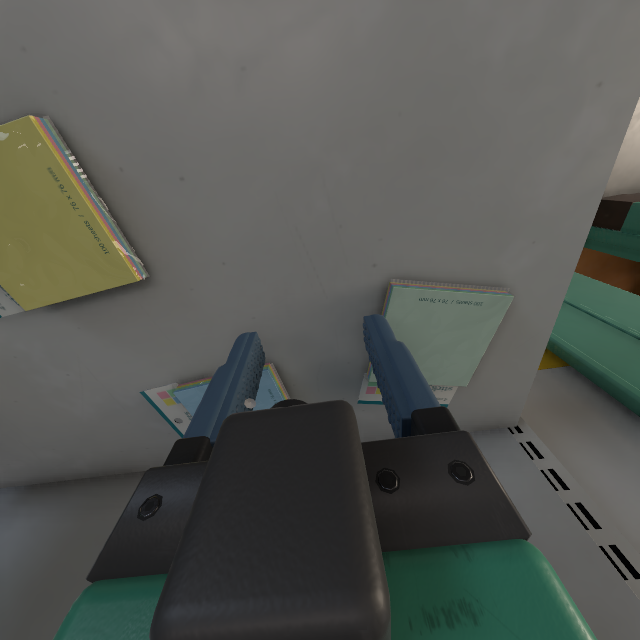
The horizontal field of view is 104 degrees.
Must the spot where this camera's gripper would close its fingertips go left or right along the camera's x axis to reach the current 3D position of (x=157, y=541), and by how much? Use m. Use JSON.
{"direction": "left", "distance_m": 0.026}

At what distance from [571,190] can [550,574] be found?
17.5cm

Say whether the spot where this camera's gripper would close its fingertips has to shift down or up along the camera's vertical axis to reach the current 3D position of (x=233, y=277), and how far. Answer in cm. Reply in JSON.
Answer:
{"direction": "up", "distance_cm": 3.5}

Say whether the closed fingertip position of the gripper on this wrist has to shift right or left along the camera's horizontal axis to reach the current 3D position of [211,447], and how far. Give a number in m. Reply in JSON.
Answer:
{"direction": "left", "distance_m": 0.028}

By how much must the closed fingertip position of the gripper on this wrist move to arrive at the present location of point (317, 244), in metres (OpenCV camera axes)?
(0.002, -0.053, 0.015)

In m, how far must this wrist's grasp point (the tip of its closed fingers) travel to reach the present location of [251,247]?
0.064

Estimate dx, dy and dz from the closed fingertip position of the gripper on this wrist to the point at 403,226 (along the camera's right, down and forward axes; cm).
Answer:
(5.1, -6.2, 1.1)

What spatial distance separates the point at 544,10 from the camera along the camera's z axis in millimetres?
99

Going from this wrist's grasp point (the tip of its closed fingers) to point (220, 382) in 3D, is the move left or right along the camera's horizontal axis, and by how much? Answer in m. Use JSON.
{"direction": "left", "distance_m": 0.033}

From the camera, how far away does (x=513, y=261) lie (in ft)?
0.494

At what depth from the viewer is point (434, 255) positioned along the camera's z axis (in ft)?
0.484

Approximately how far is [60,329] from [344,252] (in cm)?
19.6

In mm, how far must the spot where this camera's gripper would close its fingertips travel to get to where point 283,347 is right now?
57

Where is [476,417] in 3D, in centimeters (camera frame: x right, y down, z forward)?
(14.1, 8.8, 22.3)

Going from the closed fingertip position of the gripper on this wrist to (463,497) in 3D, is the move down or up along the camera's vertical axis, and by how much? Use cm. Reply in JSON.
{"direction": "down", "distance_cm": 2.3}

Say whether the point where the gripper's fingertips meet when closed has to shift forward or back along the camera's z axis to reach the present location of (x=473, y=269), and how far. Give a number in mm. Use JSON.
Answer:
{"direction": "forward", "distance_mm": 25}

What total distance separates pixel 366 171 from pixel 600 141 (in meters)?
0.114

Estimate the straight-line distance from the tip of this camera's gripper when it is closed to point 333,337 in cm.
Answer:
5.0

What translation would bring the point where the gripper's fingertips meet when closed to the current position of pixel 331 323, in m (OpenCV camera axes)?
(0.012, -0.007, 0.042)

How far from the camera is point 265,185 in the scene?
12.7 cm
